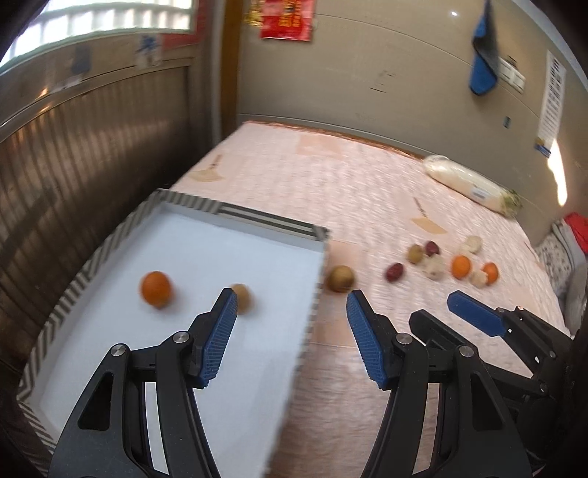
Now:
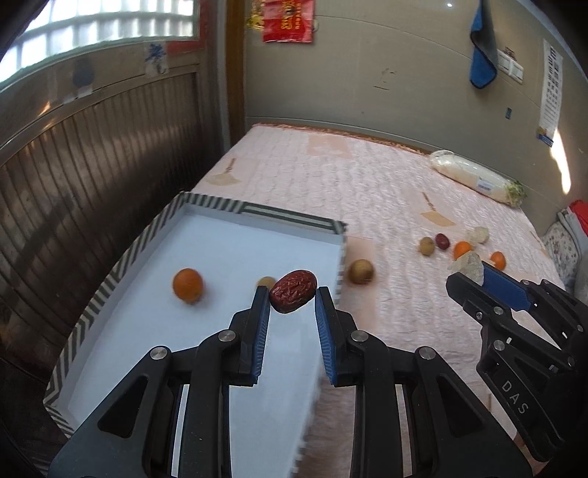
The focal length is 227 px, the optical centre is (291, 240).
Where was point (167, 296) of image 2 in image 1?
[135, 300]
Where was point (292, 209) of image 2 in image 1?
[272, 211]
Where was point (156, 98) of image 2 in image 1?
[145, 91]
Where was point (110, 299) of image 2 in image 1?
[80, 299]
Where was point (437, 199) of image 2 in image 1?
[429, 206]
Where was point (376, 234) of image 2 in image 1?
[361, 239]
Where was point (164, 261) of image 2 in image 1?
[137, 260]
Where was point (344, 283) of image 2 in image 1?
[322, 293]
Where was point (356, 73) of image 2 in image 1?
[353, 73]
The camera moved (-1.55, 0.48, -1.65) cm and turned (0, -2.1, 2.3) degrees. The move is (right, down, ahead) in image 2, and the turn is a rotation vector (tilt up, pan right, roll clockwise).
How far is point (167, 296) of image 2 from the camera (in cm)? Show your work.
Match in image 1: (135, 300)
Lens distortion: too large to triangulate
Depth ≈ 20.8 cm
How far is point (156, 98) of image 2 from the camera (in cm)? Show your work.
Match in image 1: (145, 91)
Lens distortion: too large to triangulate
Depth ≈ 34.3 cm
